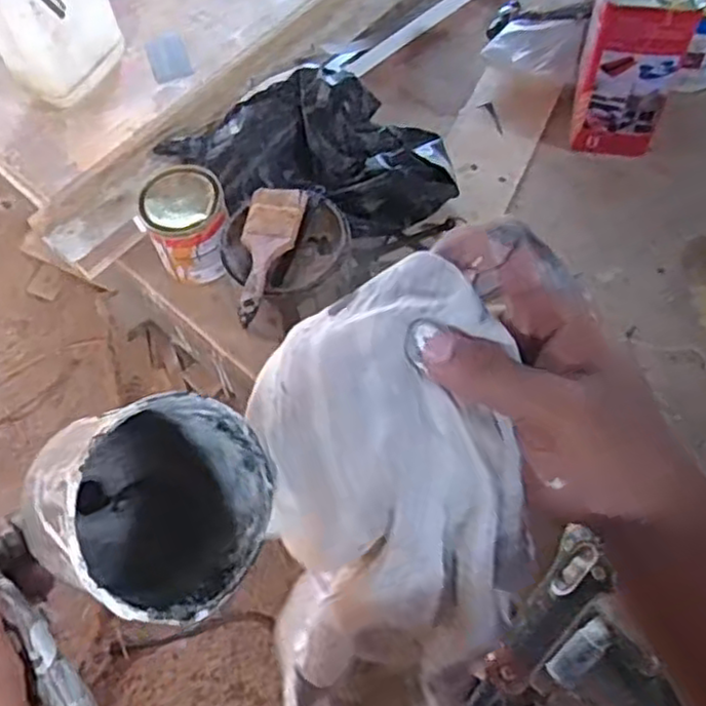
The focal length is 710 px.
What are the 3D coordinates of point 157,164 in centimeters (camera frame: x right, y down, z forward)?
(-29.1, -28.0, 101.2)

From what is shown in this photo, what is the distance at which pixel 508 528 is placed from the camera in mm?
358

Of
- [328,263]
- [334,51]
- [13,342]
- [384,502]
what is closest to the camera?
[384,502]

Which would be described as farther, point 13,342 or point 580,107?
point 13,342

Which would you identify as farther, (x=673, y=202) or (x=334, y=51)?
(x=334, y=51)

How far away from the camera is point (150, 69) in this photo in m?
1.148

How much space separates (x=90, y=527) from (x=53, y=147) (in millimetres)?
907

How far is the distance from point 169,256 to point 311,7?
539mm

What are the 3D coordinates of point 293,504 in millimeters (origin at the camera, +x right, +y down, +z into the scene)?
(-27, 64, 314)

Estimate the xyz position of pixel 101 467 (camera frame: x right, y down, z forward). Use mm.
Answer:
(-126, 55, 348)

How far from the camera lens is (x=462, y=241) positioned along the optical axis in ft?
0.990

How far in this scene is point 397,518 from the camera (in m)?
0.301

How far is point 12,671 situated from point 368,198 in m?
0.731

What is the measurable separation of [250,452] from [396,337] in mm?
76

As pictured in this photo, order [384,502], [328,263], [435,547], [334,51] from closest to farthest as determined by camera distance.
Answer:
[384,502] < [435,547] < [328,263] < [334,51]

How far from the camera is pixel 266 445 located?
300 millimetres

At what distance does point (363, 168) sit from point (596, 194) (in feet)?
1.022

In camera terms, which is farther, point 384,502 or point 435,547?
point 435,547

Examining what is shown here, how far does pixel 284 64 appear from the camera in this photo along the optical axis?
1092 mm

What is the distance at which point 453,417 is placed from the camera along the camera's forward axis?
0.304 metres

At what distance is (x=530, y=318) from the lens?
31.2 cm

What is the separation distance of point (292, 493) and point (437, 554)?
0.254 ft

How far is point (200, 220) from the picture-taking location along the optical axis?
2.802ft
